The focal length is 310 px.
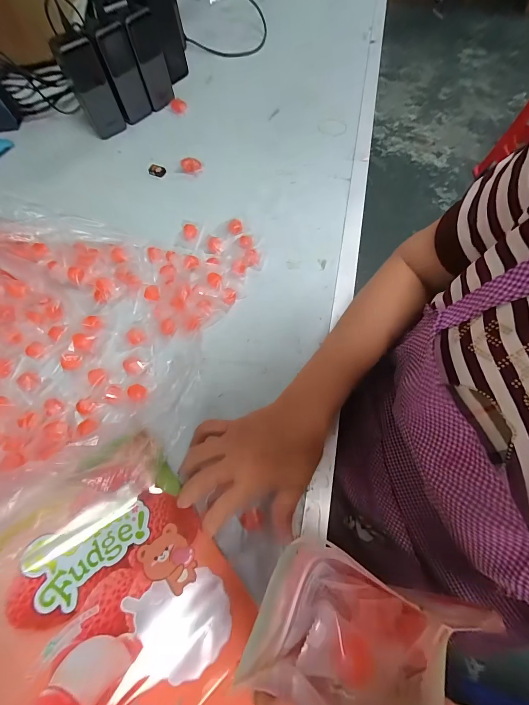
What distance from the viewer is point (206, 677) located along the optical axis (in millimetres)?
233

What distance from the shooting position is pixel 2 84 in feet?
1.78

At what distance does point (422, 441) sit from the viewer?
0.24 meters

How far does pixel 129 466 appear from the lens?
276mm

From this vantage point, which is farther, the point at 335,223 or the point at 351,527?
the point at 335,223

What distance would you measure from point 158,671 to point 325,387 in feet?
0.84

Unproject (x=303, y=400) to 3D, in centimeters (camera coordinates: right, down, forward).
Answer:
(3.8, 4.7, 29.8)

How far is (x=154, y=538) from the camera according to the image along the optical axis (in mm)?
280

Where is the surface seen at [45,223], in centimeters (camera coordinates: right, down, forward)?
(-28.7, -17.0, 40.6)

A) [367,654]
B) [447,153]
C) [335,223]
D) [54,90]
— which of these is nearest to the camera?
[367,654]

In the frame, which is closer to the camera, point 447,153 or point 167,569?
point 167,569

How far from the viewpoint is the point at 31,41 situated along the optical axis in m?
0.71

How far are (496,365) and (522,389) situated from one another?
0.02 m

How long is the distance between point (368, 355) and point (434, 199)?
4.588ft

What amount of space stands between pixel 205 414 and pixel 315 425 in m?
0.13

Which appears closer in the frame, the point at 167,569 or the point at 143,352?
the point at 167,569

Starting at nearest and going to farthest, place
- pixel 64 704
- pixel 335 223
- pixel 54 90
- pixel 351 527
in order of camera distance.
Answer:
pixel 64 704 < pixel 351 527 < pixel 335 223 < pixel 54 90

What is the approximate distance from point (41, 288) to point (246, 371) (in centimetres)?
29.2

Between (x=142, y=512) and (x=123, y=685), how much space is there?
113mm

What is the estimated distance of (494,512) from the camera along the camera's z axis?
0.19m

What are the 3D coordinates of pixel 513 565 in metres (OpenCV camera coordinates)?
(0.145, 0.124, 0.180)

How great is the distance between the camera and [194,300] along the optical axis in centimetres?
39.3

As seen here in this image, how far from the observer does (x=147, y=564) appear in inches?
10.44
